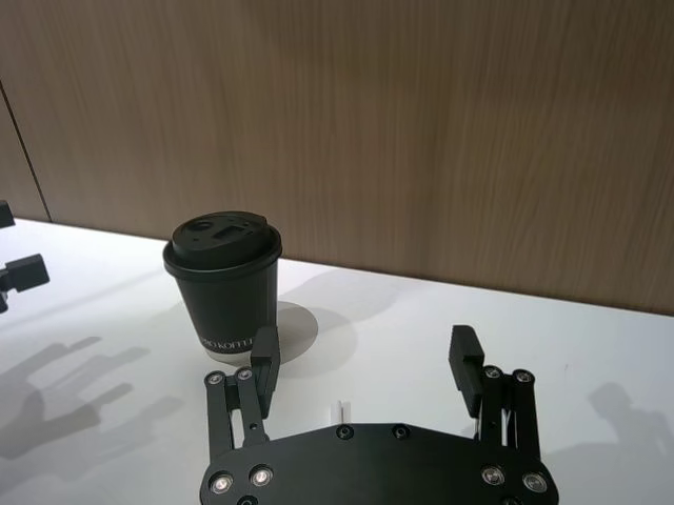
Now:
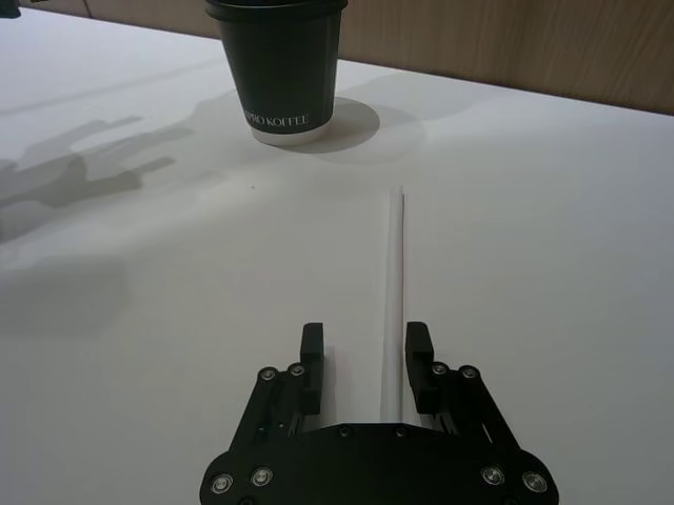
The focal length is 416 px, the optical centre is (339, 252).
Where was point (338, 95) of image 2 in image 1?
[280, 301]
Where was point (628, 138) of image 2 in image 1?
[521, 324]
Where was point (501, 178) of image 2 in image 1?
[424, 378]
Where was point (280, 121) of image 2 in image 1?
[230, 344]
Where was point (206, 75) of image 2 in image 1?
[161, 283]
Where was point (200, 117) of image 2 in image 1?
[156, 333]
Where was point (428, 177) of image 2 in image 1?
[362, 384]
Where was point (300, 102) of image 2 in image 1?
[247, 329]
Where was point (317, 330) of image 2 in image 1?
out of view
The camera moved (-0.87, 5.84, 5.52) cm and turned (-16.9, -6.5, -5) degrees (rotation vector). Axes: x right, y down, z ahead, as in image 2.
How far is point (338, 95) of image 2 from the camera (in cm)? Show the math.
In image 1: (280, 301)
Lens distortion: small
Corrected for the turn = (280, 301) rotated by (16.9, 6.5, 5) degrees = (329, 174)
Parallax in y = 174 - 95 = 79 px
Pixels from centre = 174 - 252 = -78 px
Depth = (focal length * move down - pixels from centre * move ahead) / parallax = (416 * 5.84 - (-78) * 5.52) / 79 = (2429.44 - (-430.56)) / 79 = 2860 / 79 = 36.2 cm
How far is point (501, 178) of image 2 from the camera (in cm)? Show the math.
In image 1: (424, 378)
Lens distortion: small
Corrected for the turn = (424, 378) rotated by (16.9, 6.5, 5) degrees = (464, 262)
Parallax in y = 262 - 178 = 84 px
Pixels from centre = 262 - 252 = 10 px
Depth = (focal length * move down - pixels from centre * move ahead) / parallax = (416 * 5.84 - 10 * 5.52) / 84 = (2429.44 - 55.2) / 84 = 2374.24 / 84 = 28.3 cm
